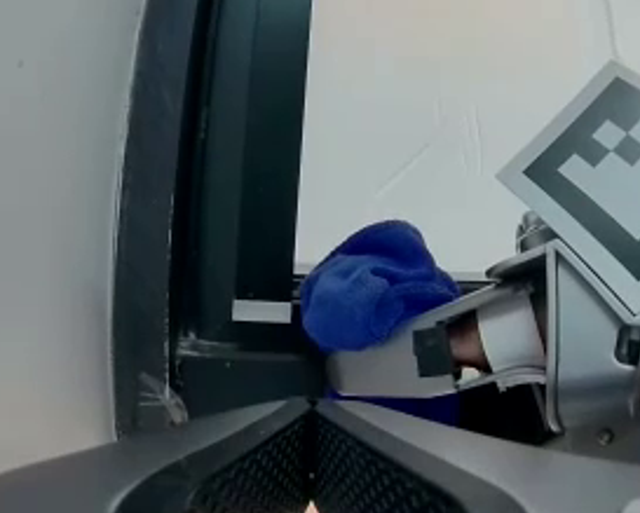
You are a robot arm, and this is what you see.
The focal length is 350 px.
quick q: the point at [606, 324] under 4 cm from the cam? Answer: no
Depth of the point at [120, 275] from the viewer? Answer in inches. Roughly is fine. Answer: approx. 7 in
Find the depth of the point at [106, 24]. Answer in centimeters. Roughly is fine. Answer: approx. 13 cm
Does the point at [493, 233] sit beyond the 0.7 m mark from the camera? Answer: no
